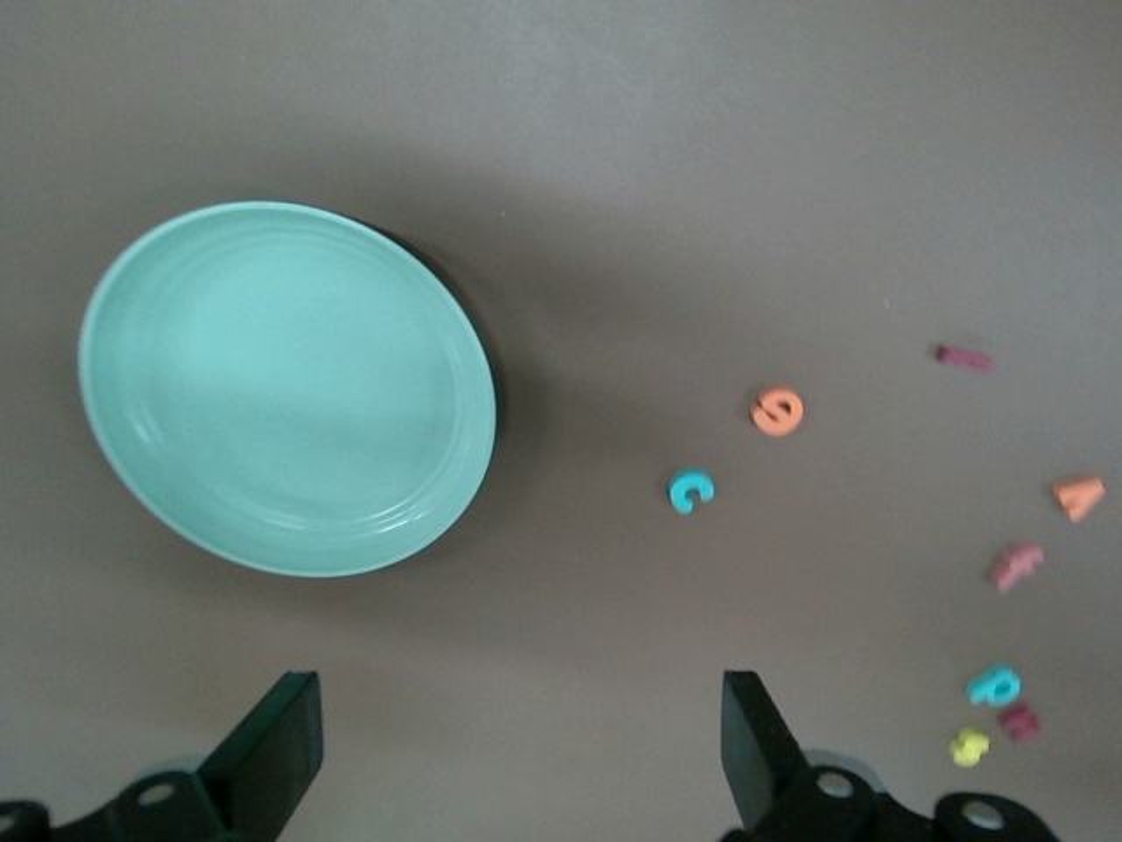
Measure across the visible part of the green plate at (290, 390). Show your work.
Physical size ≈ 19.7 cm
Opposite edges: (95, 292), (479, 484)
Size in pixels = √((479 − 95)² + (484 − 292)²) = 429 px
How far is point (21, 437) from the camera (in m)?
0.359
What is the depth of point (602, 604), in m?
0.419
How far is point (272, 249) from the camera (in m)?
0.319
